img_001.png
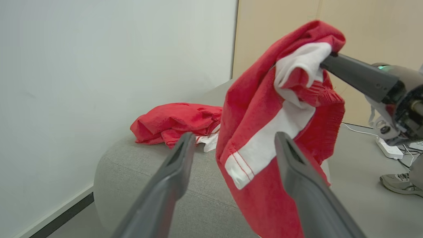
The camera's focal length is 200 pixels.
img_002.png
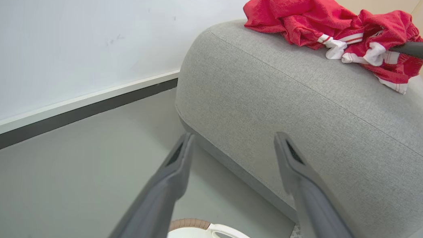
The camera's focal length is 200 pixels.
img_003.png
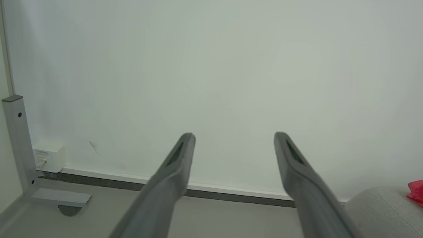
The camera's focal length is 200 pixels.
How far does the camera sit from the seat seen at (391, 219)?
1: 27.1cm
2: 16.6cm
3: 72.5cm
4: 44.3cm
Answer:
4: 44.3cm
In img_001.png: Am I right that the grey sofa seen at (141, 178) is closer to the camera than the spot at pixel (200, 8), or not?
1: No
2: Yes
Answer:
2: Yes
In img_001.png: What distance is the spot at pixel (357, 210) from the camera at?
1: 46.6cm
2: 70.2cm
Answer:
2: 70.2cm
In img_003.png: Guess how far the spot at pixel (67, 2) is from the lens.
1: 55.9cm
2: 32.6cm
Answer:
1: 55.9cm
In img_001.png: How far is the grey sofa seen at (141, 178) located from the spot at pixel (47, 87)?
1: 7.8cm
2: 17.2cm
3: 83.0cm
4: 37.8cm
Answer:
4: 37.8cm
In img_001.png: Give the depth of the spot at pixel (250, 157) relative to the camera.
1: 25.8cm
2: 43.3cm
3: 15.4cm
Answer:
3: 15.4cm
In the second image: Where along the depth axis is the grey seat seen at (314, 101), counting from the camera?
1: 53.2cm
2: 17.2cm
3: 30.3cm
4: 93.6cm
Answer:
3: 30.3cm
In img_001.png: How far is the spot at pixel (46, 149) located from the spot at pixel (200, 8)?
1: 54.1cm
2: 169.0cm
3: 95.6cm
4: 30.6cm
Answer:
3: 95.6cm
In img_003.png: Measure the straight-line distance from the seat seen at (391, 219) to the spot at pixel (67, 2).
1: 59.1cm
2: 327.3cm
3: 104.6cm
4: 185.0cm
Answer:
3: 104.6cm
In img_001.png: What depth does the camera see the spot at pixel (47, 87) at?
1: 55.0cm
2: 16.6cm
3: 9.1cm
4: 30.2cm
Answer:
1: 55.0cm
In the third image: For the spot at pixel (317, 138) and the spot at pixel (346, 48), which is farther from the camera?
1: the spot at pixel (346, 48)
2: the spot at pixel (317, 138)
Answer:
2: the spot at pixel (317, 138)
